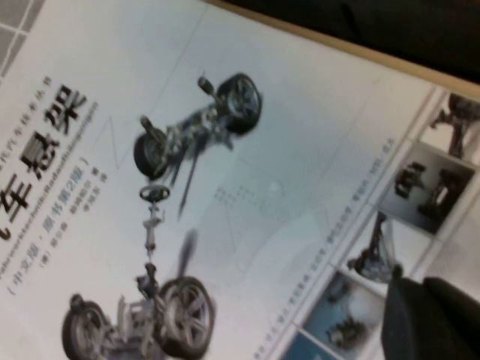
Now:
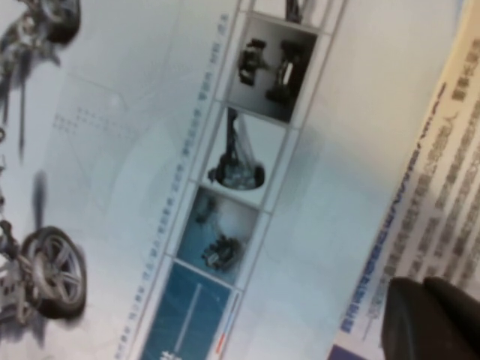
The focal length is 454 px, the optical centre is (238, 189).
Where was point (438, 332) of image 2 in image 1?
on the gripper
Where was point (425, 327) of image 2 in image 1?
on the gripper
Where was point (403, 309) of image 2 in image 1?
on the gripper
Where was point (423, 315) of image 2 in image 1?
on the gripper
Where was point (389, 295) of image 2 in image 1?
on the gripper
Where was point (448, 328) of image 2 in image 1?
on the gripper
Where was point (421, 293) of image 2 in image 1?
on the gripper
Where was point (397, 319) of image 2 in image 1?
on the gripper
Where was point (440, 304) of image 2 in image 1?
on the gripper
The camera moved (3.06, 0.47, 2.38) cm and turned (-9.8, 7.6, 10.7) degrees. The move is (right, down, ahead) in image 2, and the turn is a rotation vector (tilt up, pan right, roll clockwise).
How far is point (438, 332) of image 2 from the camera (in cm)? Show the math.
Same point in image 1: it moves with the camera, so can't triangulate
Estimated depth ≈ 8.7 cm
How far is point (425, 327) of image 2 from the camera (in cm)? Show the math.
Same point in image 1: it moves with the camera, so can't triangulate
Estimated depth ≈ 8.9 cm
